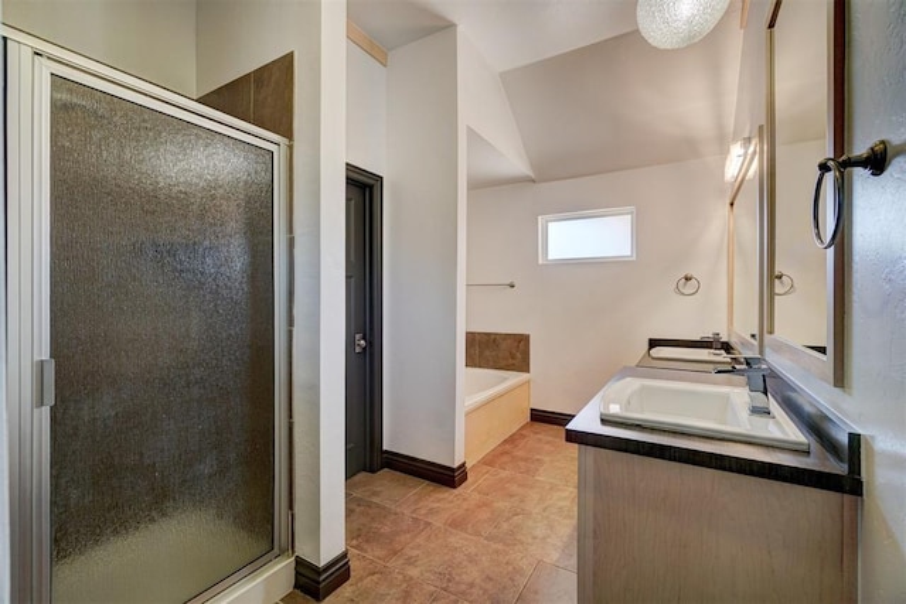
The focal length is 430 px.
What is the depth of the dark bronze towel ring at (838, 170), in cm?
85.5
